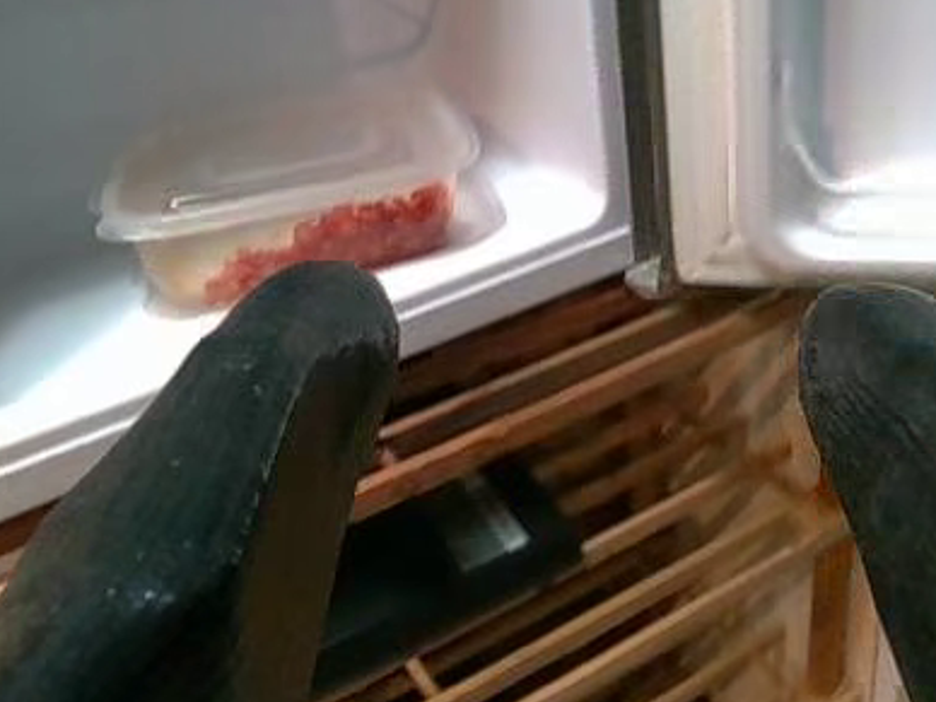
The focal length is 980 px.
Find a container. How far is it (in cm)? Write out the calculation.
Position in the image: (227, 199)
Edge pixels: (107, 240), (476, 146)
Span in pixels = √((476 - 107)² + (240 - 146)²) = 381 px
Physical span ≈ 18.2 cm
Depth = focal length × physical span / span in pixels = 980 × 18.2 / 381 = 46.8 cm
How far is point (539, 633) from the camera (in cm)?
58.2
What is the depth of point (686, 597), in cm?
60.0
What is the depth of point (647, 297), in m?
0.503
